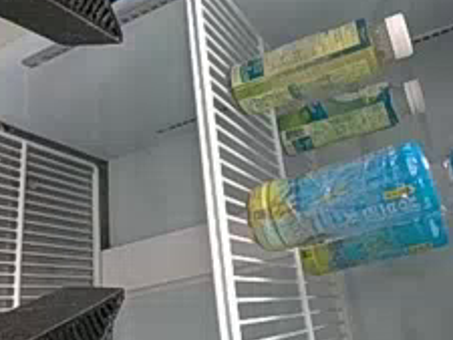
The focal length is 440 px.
### Along whichever side is longest, how long is the bottle @ (311, 69)?
6.9 inches.

### The bottle @ (311, 69) width?
2.3 inches.

### Depth reading at the bottle @ (311, 69)?
16.4 inches.

